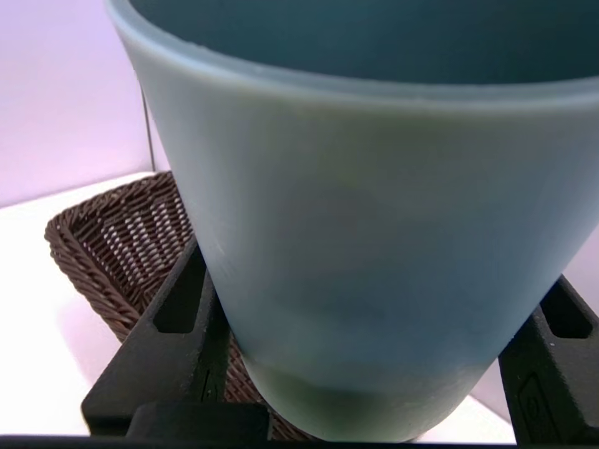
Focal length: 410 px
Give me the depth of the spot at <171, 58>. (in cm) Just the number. 4.2
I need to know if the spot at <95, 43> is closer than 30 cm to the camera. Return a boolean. False
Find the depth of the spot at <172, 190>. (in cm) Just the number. 37.5
